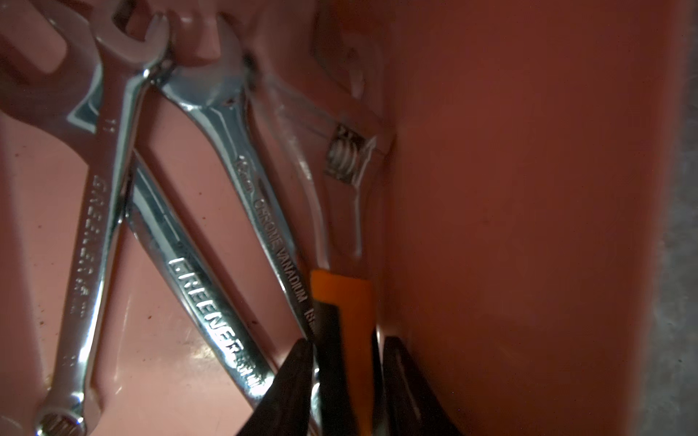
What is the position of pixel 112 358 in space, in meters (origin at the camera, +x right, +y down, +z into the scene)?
(-0.091, 0.053, 0.096)

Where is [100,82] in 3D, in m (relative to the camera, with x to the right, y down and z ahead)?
(-0.074, -0.037, 0.074)

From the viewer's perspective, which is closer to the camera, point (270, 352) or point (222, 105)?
point (222, 105)

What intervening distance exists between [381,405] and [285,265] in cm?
5.7

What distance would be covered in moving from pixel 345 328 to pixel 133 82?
9.6cm

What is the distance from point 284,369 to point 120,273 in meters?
0.072

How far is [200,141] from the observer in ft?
0.287

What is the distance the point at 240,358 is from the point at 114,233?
0.065 m

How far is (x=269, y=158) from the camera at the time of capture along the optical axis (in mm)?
89

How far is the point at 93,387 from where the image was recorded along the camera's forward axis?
9.6 cm

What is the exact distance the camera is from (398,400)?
0.219 feet

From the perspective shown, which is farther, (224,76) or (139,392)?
(139,392)

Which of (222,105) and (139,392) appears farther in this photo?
(139,392)

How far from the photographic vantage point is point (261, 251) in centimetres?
10.1

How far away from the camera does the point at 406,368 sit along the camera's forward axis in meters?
0.069

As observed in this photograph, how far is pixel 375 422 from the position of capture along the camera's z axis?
80 mm

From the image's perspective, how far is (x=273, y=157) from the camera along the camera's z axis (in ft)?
0.294
